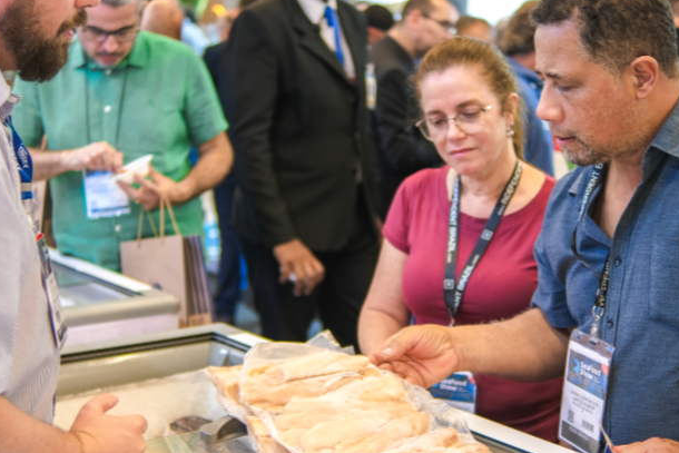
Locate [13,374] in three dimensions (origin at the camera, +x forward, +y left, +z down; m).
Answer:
(1.24, 0.45, 0.21)

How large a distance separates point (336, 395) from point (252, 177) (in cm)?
221

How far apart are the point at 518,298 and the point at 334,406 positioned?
3.00 feet

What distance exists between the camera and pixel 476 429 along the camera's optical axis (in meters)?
1.61

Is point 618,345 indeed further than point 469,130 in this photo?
No

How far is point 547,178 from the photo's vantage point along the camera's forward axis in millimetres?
2488

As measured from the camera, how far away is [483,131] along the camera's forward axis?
7.92 feet

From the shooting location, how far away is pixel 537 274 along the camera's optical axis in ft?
7.58

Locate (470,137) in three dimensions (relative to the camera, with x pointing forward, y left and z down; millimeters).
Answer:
(2412, -347, -235)

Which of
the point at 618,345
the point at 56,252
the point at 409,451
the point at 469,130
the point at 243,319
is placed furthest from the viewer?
the point at 243,319

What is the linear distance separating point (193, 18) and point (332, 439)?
27.8 feet

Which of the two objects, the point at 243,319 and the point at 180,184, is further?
the point at 243,319

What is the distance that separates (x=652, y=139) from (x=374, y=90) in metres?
2.98

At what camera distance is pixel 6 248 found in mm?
1146

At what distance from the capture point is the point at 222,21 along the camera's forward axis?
918 cm

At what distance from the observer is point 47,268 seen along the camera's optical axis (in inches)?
54.2

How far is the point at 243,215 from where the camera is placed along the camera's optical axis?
3.87 meters

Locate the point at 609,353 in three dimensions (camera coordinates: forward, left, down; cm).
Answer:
(167, -50, 23)

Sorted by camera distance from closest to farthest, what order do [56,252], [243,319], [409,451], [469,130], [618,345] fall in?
[409,451]
[618,345]
[469,130]
[56,252]
[243,319]

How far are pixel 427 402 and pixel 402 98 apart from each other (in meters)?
3.00

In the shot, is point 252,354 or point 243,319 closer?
point 252,354

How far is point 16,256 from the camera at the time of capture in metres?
1.16

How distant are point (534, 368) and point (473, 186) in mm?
669
